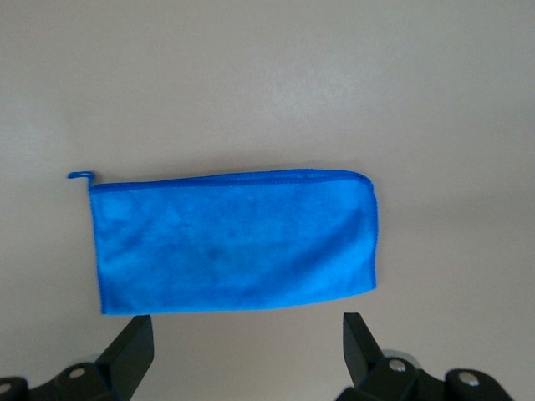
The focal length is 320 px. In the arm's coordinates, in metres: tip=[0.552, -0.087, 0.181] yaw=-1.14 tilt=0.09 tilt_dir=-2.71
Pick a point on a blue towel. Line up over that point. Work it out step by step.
Blue towel: at (266, 240)
Going straight down, the gripper lands at: (257, 223)
Error right in the picture ≈ 0.009 m
Error up in the picture ≈ -0.017 m
Picture right, in the arm's axes = (cos(yaw), sin(yaw)) = (cos(-1.14), sin(-1.14)) = (0.418, -0.909)
Picture up, in the arm's axes = (-sin(yaw), cos(yaw)) = (0.909, 0.418)
Move = error right * picture right + error up * picture up = 0.009 * (0.418, -0.909) + (-0.017) * (0.909, 0.418) = (-0.012, -0.015) m
Goal = tip + move = (0.552, -0.087) + (-0.012, -0.015) = (0.540, -0.102) m
Distance to move = sqrt((-0.012)^2 + (-0.015)^2) = 0.019 m
Already lined up (within 0.02 m)? 0.019 < 0.02, so yes
